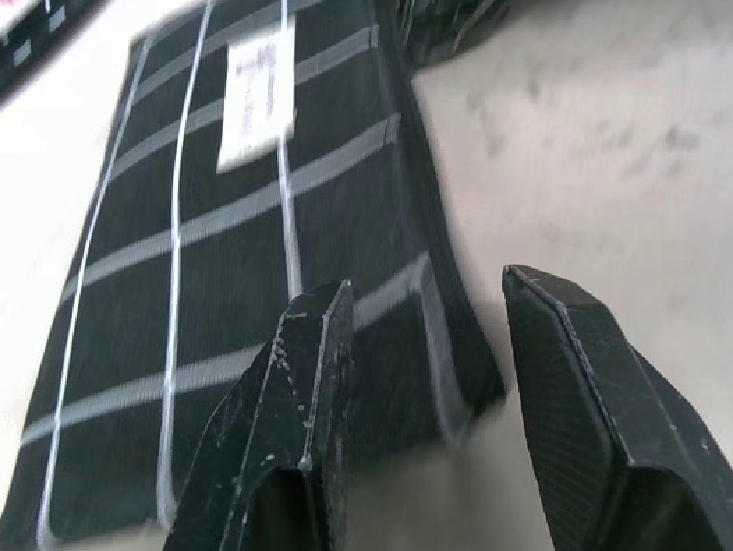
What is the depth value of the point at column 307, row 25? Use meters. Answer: about 0.173 m
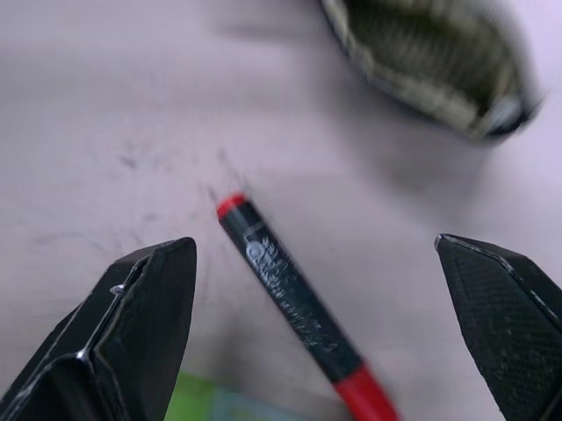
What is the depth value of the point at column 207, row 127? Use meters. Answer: about 0.171 m
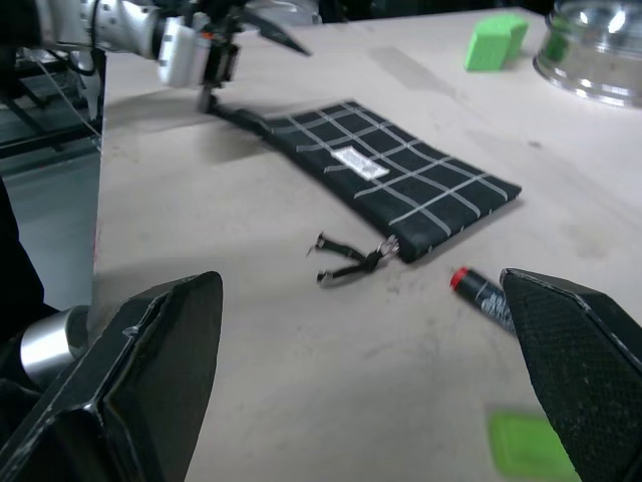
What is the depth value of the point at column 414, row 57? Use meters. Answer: about 0.552 m
